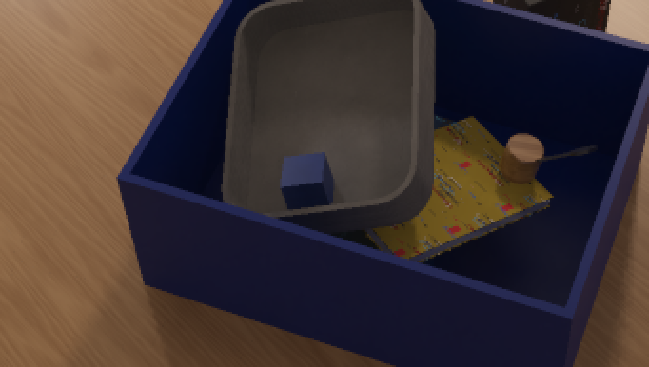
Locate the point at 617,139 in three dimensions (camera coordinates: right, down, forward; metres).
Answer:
(0.286, -0.042, 1.451)

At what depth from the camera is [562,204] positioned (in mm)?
1444

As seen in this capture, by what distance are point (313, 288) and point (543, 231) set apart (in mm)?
258

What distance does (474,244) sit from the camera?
4.664 feet

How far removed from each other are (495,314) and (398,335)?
11.9 centimetres

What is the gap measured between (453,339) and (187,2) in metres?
0.544

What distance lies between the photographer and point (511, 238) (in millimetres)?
1424

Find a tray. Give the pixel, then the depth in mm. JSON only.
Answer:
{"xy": [335, 105], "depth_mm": 1356}

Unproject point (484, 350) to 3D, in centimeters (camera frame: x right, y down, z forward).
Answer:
(13.5, 14.2, 127.0)

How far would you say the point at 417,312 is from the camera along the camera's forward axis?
1263 millimetres

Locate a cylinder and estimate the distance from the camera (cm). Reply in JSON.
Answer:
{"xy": [522, 158], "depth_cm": 133.8}

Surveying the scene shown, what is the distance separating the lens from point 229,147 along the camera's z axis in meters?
1.329

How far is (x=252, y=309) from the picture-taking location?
4.500 ft

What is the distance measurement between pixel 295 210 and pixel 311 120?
4.59 inches

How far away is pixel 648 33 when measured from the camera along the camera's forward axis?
1570 millimetres

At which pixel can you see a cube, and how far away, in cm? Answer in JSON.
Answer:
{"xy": [307, 181], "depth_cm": 127.6}

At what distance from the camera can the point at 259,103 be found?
54.70 inches
